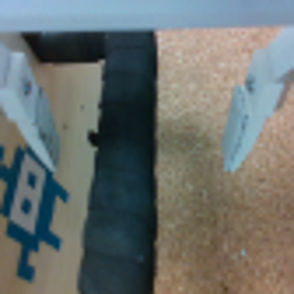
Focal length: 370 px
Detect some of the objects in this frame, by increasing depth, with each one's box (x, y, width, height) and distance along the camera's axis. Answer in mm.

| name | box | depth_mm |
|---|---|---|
| black padded barrier | [80, 32, 78, 262] | 143 |
| wooden board | [0, 56, 102, 238] | 280 |

